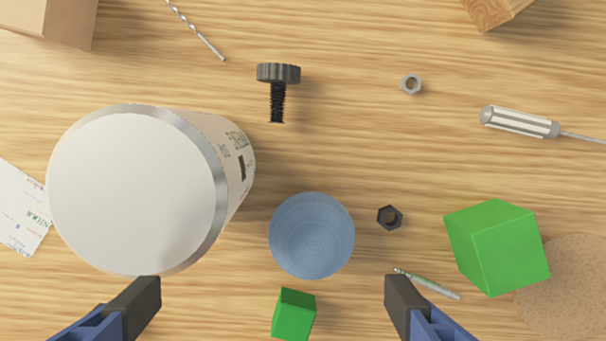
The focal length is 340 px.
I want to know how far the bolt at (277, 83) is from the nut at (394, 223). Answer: 12.8 centimetres
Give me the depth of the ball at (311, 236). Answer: 19.7 centimetres
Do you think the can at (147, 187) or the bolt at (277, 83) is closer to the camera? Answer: The can
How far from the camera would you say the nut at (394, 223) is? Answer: 25.0 centimetres
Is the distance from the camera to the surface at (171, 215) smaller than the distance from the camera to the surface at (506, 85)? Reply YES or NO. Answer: YES
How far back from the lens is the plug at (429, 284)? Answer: 25.6 centimetres
